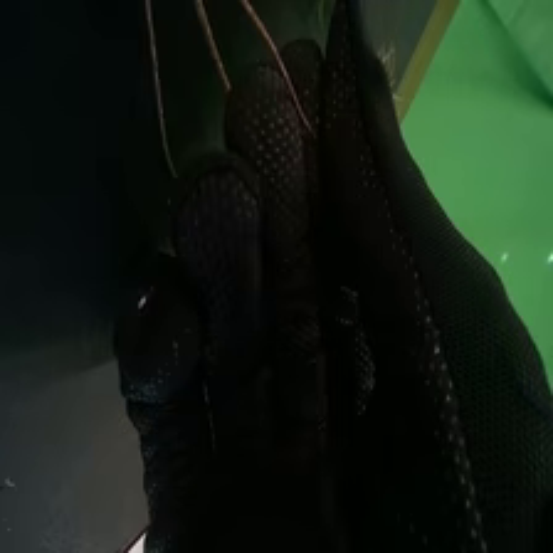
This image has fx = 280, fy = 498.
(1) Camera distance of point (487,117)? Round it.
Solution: The distance from the camera to point (487,117) is 96 centimetres.
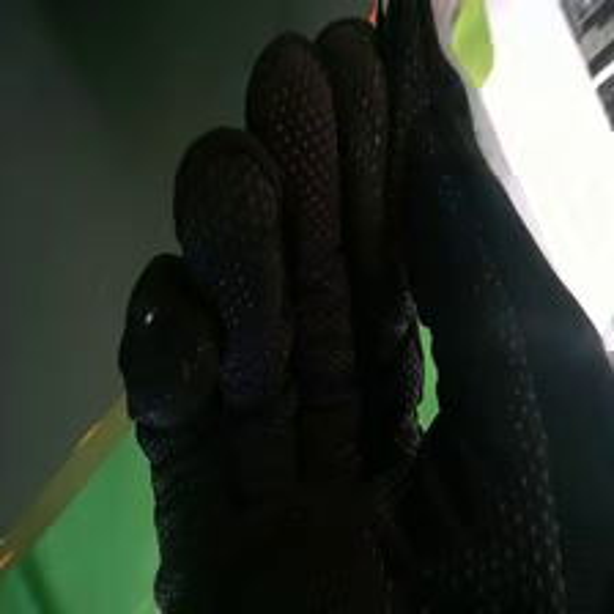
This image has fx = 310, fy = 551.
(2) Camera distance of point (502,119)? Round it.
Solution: The distance from the camera to point (502,119) is 250 centimetres.
